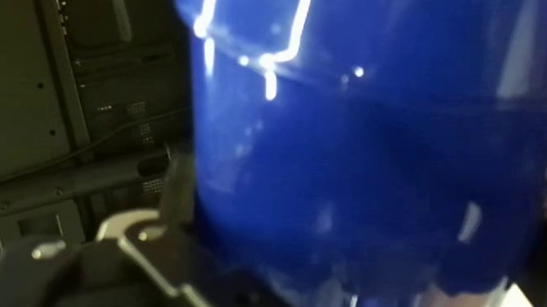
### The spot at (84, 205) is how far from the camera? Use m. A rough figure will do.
0.97 m

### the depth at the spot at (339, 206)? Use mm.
108 mm

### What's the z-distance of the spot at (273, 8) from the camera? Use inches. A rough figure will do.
3 in

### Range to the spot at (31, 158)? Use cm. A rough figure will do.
96 cm

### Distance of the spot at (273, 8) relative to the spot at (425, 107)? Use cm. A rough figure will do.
3 cm

